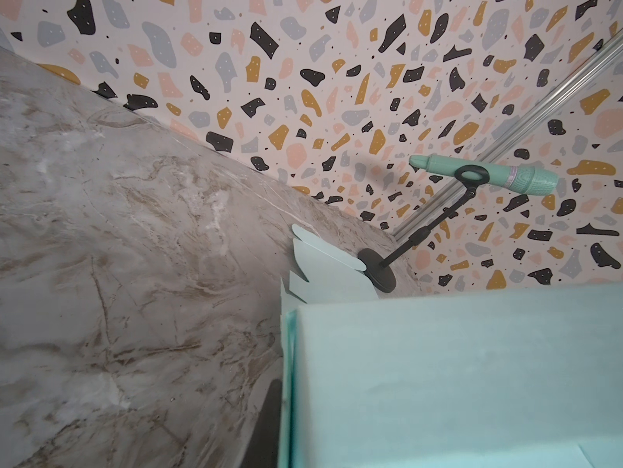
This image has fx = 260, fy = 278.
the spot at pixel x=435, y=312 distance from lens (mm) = 76
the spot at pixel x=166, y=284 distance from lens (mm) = 284
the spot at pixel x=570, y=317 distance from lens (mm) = 77
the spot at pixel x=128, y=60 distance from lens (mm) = 415
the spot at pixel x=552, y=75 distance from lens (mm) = 708
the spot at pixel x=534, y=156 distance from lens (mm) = 756
